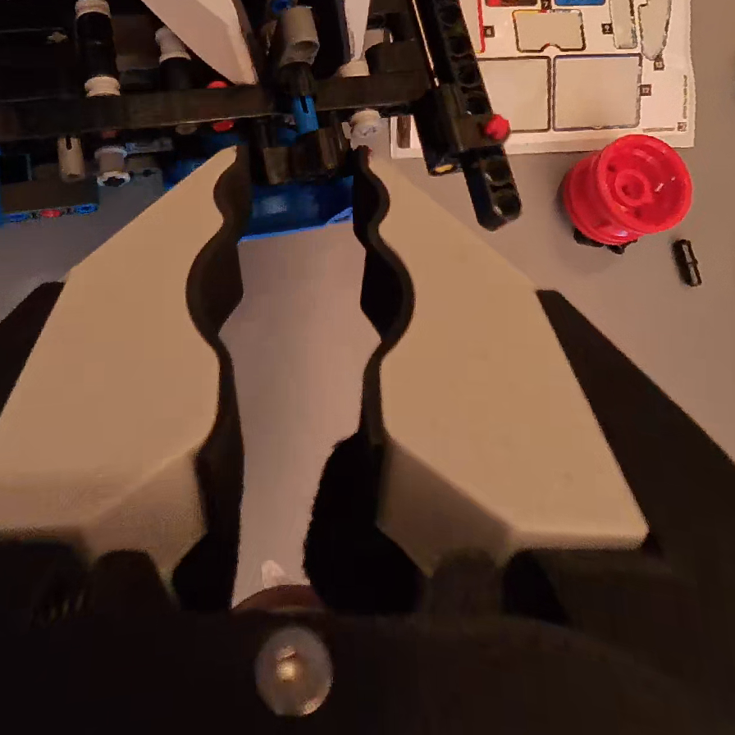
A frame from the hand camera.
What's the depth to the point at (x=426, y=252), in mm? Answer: 100
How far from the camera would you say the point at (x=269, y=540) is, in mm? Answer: 224
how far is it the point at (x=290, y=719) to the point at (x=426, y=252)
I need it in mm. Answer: 64
